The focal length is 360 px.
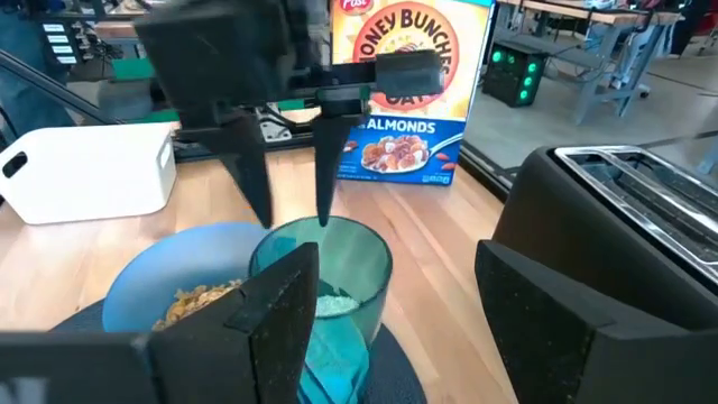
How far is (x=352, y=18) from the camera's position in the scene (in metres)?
0.468

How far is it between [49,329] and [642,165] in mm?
589

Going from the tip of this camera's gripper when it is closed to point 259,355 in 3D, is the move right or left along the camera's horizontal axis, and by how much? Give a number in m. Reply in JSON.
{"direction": "left", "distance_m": 0.027}

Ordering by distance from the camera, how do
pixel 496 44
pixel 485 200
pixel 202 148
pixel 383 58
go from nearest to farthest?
pixel 383 58, pixel 485 200, pixel 202 148, pixel 496 44

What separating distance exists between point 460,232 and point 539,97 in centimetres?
355.0

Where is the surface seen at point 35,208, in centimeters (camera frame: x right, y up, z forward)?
(-41.7, -1.2, 46.6)

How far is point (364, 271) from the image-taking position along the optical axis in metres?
0.263

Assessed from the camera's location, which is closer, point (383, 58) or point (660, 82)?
point (383, 58)

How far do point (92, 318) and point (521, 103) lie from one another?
3.506m

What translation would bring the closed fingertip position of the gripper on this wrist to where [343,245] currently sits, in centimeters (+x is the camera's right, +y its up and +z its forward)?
(-2.1, -1.5, 15.9)

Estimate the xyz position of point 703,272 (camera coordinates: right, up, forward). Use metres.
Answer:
(0.195, -0.041, 0.203)

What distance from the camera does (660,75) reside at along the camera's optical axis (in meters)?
4.272

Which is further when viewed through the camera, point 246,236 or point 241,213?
point 241,213

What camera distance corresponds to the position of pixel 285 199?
1.820 ft

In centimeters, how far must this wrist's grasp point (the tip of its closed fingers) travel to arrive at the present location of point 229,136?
13.1

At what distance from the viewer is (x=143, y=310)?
0.334m

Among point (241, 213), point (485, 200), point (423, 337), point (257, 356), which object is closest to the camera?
point (257, 356)

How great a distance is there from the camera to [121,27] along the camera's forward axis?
1.539 meters

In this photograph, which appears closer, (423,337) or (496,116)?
(423,337)

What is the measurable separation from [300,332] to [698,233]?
0.927 feet

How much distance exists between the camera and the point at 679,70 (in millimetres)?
4450

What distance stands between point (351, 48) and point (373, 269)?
1.132 ft

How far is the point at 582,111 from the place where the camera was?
2.981 meters

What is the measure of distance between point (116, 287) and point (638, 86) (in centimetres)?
416.0

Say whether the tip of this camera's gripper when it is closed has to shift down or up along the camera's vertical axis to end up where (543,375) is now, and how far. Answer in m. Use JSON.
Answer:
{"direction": "down", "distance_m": 0.017}

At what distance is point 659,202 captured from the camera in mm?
267

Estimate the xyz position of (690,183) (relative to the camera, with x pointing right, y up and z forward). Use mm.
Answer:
(265, 12, 286)
